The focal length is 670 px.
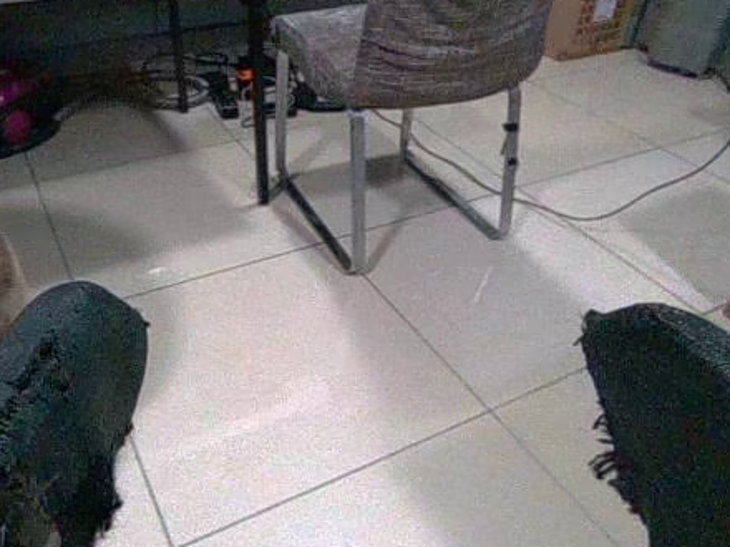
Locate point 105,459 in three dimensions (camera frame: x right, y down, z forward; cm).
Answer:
(-3.1, 2.2, 7.8)

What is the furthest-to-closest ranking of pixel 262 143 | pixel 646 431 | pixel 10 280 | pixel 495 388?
pixel 262 143 > pixel 495 388 > pixel 10 280 > pixel 646 431

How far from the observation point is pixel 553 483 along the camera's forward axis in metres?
1.02

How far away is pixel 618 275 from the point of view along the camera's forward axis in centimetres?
140.9

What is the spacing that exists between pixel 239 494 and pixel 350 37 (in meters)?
0.86

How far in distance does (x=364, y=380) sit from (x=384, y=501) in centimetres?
23.5

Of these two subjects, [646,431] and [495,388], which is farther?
[495,388]

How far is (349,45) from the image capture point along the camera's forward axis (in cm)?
126.6

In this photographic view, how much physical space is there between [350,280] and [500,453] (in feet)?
1.54

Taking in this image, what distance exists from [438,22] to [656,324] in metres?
1.07

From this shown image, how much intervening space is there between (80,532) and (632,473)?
7.1 cm

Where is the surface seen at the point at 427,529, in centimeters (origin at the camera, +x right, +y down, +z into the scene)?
(8.6, 36.0, 95.7)

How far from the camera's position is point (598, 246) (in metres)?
1.49

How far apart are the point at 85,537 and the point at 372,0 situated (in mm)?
1087

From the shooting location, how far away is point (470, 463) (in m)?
1.04

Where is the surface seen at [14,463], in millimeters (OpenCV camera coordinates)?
(-33, 18, 61)

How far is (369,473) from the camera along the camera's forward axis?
3.355 feet

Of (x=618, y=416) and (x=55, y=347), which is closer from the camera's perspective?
(x=55, y=347)

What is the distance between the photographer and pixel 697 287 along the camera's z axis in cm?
138.8

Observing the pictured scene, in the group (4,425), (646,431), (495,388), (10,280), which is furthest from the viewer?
(495,388)

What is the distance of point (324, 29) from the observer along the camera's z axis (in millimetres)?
1329

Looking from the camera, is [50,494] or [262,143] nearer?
[50,494]

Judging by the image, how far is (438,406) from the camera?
1.13m
